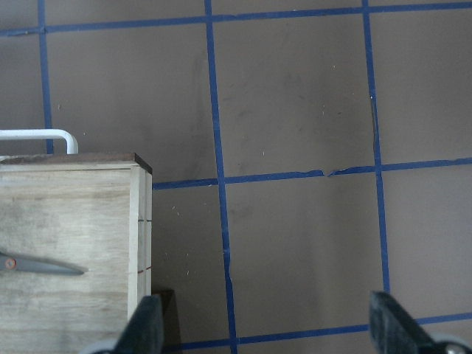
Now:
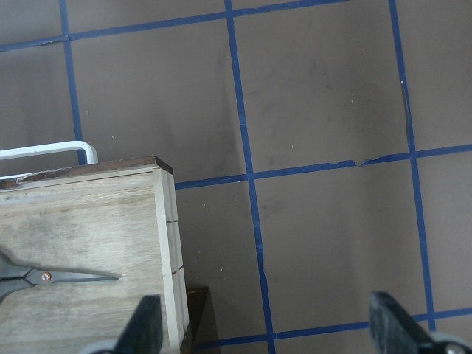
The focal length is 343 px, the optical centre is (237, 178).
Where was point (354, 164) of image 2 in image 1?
[322, 174]
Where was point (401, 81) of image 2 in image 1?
[371, 96]
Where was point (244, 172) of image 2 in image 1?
[215, 176]
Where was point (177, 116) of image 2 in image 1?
[151, 117]
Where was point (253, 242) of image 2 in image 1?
[220, 246]
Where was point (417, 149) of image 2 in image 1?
[382, 162]
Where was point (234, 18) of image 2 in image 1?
[214, 24]
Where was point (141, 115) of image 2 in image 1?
[115, 113]
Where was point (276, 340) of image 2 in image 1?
[239, 345]
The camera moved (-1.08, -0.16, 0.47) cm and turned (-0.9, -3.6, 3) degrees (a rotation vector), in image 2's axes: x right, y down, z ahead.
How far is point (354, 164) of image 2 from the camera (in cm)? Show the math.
In image 1: (322, 174)
Lens distortion: small
With the camera's turn undone = (322, 174) rotated by (0.9, 3.6, -3) degrees = (345, 163)
Disparity in x = 345 − 354 = -9 px, too small to triangulate
Depth by eye ≈ 49.6 cm
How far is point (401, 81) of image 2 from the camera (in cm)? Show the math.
In image 1: (371, 96)
Lens distortion: small
With the camera's turn undone = (371, 96) rotated by (0.9, 3.6, -3) degrees = (392, 80)
Disparity in x = 392 − 401 = -9 px, too small to triangulate
Depth by eye ≈ 49.3 cm
